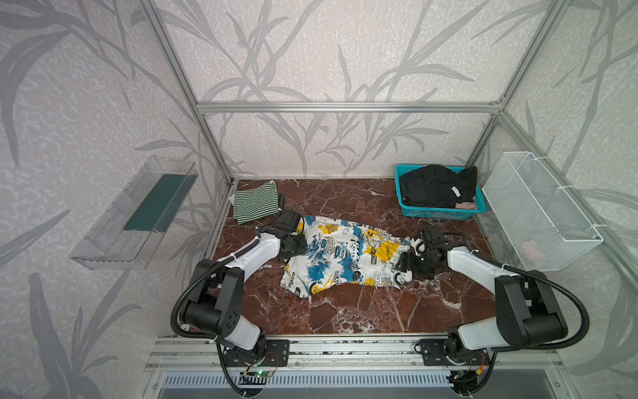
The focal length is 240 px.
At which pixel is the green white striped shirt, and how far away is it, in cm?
(250, 204), 110.3 cm
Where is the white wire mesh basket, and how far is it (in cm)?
(548, 230), 63.5 cm
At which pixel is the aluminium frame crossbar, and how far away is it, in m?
(202, 107), 0.957 m
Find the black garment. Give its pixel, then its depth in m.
(436, 186), 1.066 m
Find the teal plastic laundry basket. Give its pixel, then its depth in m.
(465, 210), 1.030 m
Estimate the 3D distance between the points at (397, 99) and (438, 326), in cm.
83.8
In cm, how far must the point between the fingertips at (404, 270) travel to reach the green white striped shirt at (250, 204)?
71.2
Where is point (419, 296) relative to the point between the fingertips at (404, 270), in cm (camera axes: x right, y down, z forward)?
4.2, 8.1, -4.2
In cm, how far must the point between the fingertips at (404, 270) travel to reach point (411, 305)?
12.1
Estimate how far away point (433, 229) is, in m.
0.760
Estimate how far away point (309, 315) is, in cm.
82.9
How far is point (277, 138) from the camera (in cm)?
110.5
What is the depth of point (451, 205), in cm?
103.4
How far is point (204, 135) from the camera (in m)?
1.043
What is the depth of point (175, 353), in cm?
76.3
